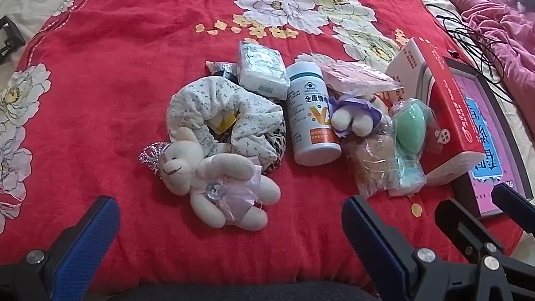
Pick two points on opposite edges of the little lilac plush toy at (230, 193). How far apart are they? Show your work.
Actual size ~ 10.6 cm
Edge pixels: (174, 140), (265, 225)
Size in the image = sqrt((265 - 174)**2 + (225 - 140)**2) = 125 px
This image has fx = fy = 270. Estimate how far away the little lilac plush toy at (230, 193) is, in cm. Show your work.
Depth = focal length * actual size / size in the image = 270 * 10.6 / 125 = 22.9 cm
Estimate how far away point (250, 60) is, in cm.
27.9
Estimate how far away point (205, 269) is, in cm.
21.0
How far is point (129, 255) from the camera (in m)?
0.200
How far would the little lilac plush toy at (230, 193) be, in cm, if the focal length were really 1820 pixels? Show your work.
Depth = focal length * actual size / size in the image = 1820 * 10.6 / 125 = 154.3 cm
